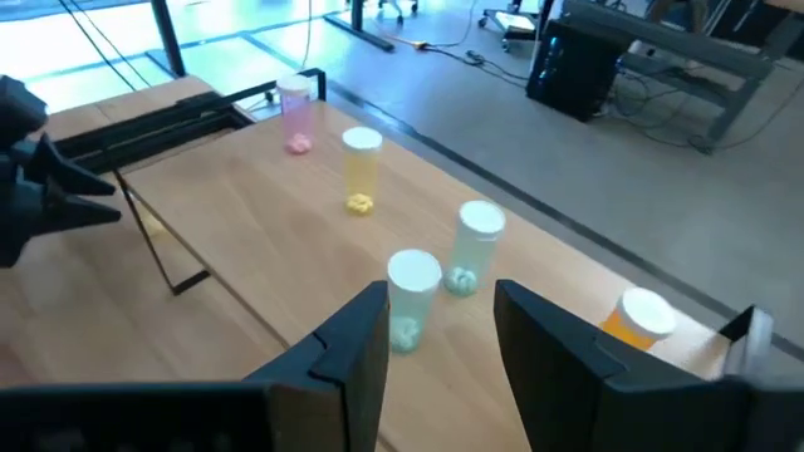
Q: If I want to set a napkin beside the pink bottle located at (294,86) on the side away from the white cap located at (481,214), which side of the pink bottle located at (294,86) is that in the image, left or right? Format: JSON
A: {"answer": "left"}
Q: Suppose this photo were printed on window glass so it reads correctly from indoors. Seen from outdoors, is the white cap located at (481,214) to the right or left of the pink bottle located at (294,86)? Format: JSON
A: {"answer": "left"}
